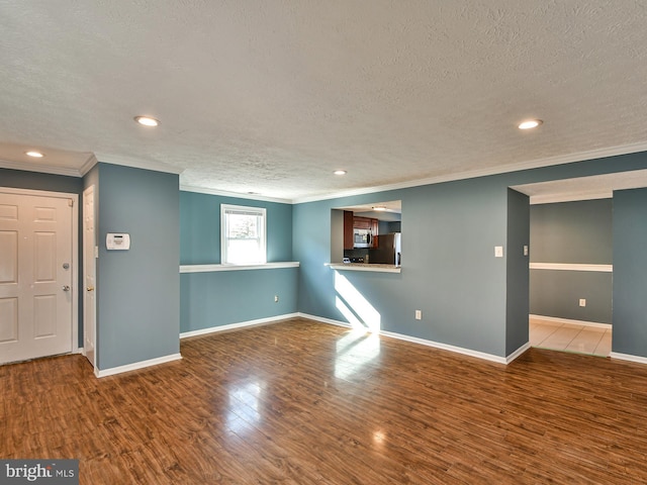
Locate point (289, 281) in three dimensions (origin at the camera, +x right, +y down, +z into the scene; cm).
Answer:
(-68, 79, 666)

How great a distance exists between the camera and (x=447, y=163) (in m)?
3.89

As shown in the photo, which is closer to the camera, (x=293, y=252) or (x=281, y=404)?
(x=281, y=404)

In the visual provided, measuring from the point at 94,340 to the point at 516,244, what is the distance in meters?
5.27

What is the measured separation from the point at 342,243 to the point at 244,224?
1.92m

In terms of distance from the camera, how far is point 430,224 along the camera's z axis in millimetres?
4789

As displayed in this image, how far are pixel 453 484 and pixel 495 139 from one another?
274 centimetres

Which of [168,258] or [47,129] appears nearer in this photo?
[47,129]

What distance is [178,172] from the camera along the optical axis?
4172 millimetres

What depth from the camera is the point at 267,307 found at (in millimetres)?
6273

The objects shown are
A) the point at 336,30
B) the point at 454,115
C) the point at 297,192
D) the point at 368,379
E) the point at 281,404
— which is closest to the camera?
the point at 336,30

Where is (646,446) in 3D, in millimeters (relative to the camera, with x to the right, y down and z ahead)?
(2302, 1452, 2352)

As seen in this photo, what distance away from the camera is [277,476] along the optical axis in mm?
2066

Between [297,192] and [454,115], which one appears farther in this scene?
[297,192]

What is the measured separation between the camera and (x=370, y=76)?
191 centimetres

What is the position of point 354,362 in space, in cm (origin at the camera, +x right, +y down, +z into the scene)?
(38, 149, 411)

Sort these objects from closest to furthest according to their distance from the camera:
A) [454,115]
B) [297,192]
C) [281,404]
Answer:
[454,115], [281,404], [297,192]

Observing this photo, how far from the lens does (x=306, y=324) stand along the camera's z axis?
607 centimetres

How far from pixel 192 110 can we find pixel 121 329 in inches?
108

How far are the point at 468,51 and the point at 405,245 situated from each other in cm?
358

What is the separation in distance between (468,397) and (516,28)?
9.76 feet

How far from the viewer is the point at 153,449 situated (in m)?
2.35

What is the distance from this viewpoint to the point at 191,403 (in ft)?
9.89
